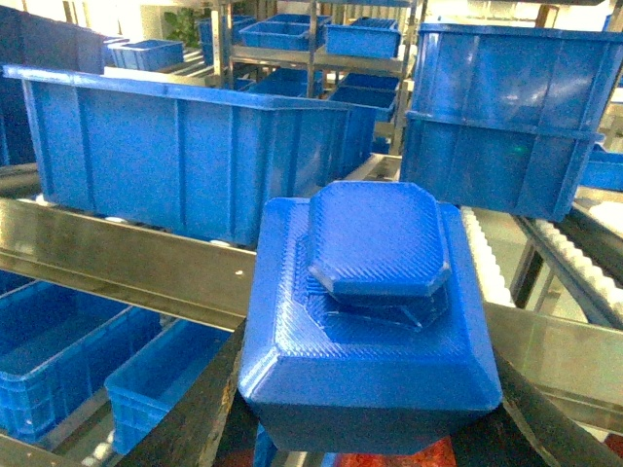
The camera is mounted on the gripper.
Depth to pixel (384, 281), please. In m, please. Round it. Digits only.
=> 0.06
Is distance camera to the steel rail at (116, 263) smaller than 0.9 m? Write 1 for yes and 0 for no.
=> 1
